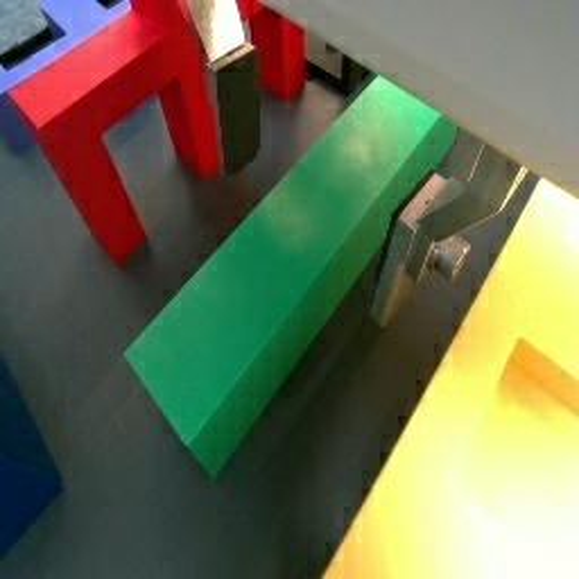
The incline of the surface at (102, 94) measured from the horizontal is 90 degrees.
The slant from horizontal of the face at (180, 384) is 0 degrees.
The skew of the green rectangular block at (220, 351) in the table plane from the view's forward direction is 47 degrees.
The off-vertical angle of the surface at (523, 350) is 8 degrees.
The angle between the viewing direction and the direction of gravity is 34 degrees.
